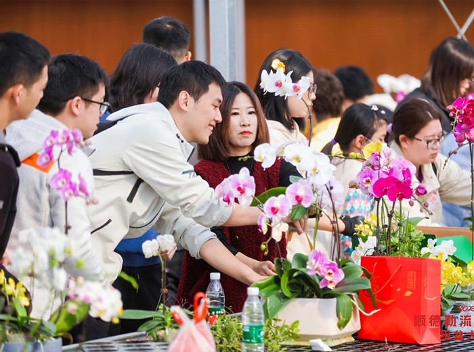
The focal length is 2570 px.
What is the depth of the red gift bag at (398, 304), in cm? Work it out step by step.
Edges: (398, 257), (398, 342)
Real size ≈ 30.4 cm
Size in the image = 342 - 257 = 85 px
Distance from the camera = focal length * real size / size in the image = 2570 * 30.4 / 85 = 919.2 cm
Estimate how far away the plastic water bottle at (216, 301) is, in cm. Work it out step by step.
Edges: (212, 272), (215, 323)
Real size ≈ 19.0 cm
Size in the image = sqrt((215 - 212)^2 + (323 - 272)^2) = 51 px
Distance from the camera = focal length * real size / size in the image = 2570 * 19.0 / 51 = 957.5 cm
